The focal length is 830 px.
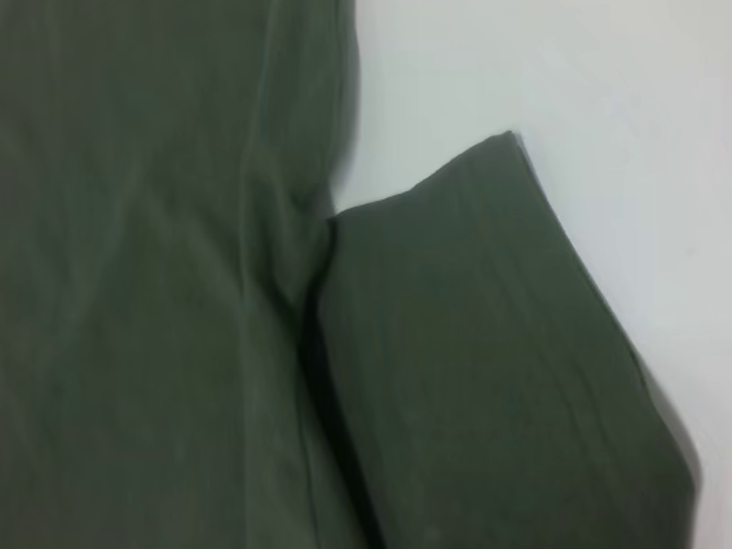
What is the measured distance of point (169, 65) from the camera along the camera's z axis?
0.334 meters

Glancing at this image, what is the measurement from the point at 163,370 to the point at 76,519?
2.32 inches

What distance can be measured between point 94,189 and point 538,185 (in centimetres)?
18.5

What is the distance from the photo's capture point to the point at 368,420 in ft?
0.767

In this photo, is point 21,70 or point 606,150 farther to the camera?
point 21,70

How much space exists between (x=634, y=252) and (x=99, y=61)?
24.6 cm

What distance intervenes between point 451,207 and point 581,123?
0.142 feet

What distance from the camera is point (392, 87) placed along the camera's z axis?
279mm

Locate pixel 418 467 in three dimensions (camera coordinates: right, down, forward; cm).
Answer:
(1.4, 5.2, 22.5)

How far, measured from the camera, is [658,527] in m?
0.196

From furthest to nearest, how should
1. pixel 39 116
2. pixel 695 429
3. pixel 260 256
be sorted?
pixel 39 116 → pixel 260 256 → pixel 695 429

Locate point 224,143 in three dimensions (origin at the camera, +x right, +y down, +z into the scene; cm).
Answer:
(-5.1, -4.7, 30.4)

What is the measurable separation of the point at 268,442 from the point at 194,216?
9.6 cm

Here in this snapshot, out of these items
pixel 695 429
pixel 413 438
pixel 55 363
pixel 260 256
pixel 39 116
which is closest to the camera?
pixel 695 429

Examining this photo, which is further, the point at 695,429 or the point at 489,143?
the point at 489,143

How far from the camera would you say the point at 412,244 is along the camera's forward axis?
25.2cm

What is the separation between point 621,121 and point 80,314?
205mm

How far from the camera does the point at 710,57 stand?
0.225 metres

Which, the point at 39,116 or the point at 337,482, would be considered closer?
the point at 337,482

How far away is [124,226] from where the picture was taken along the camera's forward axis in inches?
12.52

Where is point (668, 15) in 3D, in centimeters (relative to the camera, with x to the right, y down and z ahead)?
(8.3, -7.1, 23.5)

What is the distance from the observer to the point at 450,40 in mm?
273

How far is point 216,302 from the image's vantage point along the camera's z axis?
0.281 metres
